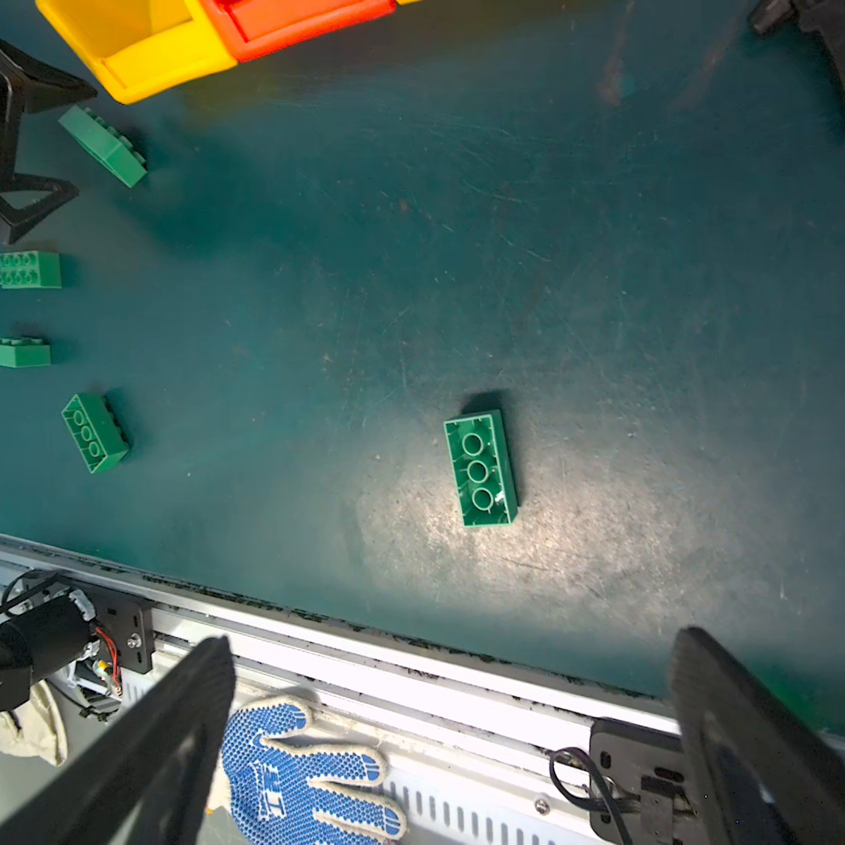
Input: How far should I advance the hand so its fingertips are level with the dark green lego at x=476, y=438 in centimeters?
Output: 18.7
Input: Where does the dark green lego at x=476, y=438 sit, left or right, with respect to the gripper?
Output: right
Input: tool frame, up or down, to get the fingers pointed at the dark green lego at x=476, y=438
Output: down
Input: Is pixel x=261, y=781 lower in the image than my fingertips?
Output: yes
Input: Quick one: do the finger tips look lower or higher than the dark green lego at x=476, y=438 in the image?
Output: lower
